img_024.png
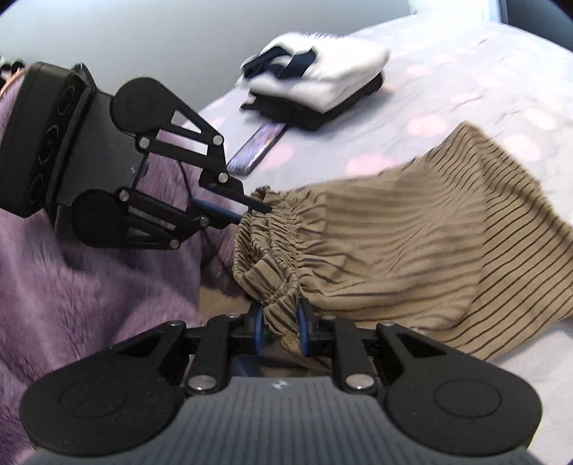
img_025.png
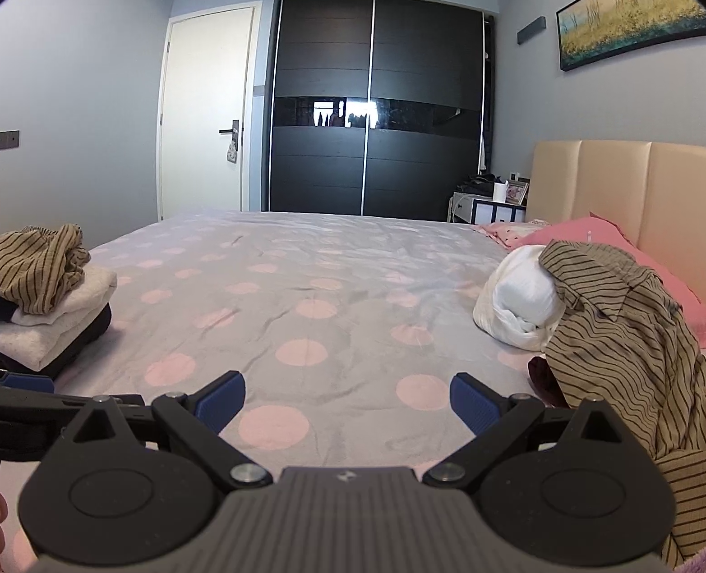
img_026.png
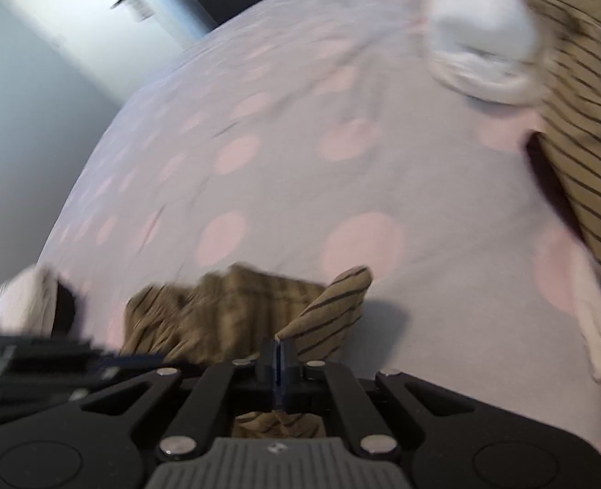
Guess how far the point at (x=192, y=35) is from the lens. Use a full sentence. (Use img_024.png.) The point at (x=192, y=35) sits 43.6 inches from the camera.
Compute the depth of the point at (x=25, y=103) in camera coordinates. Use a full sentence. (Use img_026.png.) The picture puts the point at (x=25, y=103) at a depth of 60.5 inches.
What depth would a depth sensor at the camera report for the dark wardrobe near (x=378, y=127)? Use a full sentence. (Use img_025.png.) The range from the camera to the dark wardrobe near (x=378, y=127) is 91.2 inches.
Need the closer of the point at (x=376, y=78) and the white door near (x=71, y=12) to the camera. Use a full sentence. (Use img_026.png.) Looking at the point at (x=376, y=78) and the white door near (x=71, y=12), what sits nearer the lens is the point at (x=376, y=78).
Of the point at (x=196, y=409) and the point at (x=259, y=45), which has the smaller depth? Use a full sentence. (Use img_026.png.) When the point at (x=196, y=409) and the point at (x=259, y=45) are compared by distance to the camera, the closer is the point at (x=196, y=409).
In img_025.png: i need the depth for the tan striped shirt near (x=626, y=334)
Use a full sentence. The depth of the tan striped shirt near (x=626, y=334) is 12.7 inches.
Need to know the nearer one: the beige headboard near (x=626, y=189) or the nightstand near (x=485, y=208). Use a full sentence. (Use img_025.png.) The beige headboard near (x=626, y=189) and the nightstand near (x=485, y=208) differ in depth, and the closer of them is the beige headboard.
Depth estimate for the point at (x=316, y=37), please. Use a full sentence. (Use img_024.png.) The point at (x=316, y=37) lies at roughly 18.2 inches from the camera.
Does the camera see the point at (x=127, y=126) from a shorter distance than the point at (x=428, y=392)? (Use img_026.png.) no
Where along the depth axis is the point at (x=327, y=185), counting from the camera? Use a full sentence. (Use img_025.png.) The estimated depth of the point at (x=327, y=185) from the camera is 97.5 inches.
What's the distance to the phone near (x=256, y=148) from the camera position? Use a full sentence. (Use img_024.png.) The phone near (x=256, y=148) lies at roughly 19.5 inches from the camera.
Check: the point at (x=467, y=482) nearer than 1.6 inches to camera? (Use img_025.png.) no
